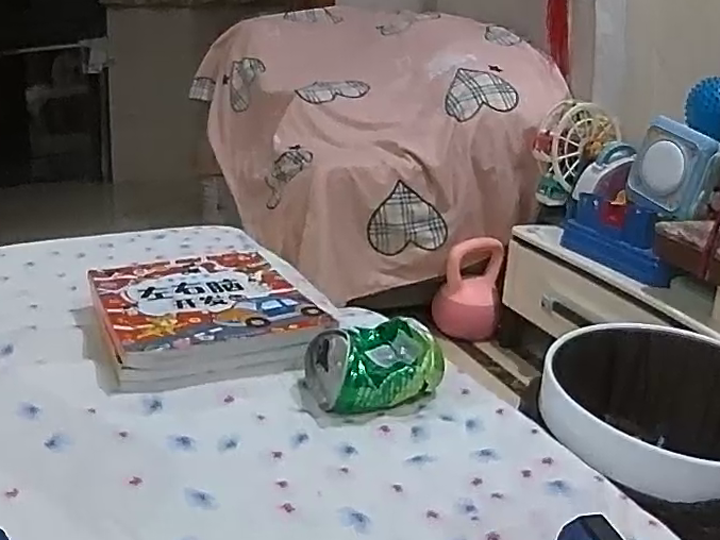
Turning the picture 90 degrees clockwise into portrait, which half would hold the book, the top or bottom? top
Sliding the book straight sideways out of the frame, which way is the longer trip, left or right? right
